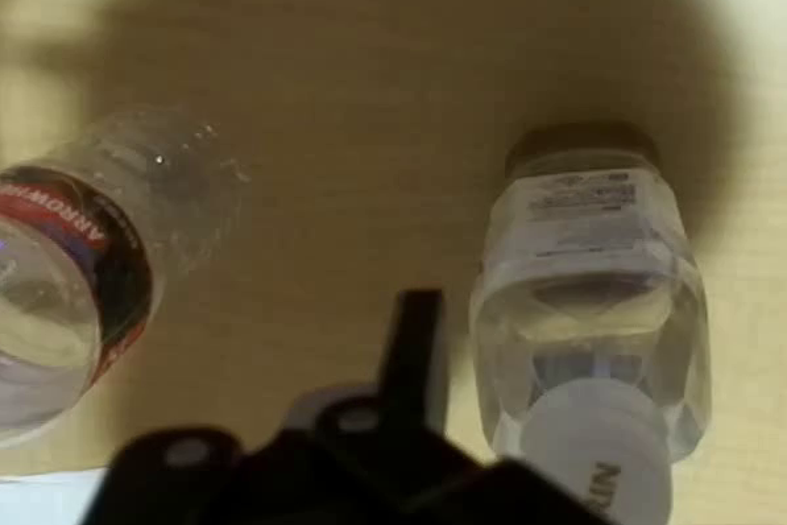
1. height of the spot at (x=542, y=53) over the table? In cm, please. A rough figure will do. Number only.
0
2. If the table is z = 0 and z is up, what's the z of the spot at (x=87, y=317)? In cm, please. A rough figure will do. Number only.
15
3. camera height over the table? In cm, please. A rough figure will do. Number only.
38
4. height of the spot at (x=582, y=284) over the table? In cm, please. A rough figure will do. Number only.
16
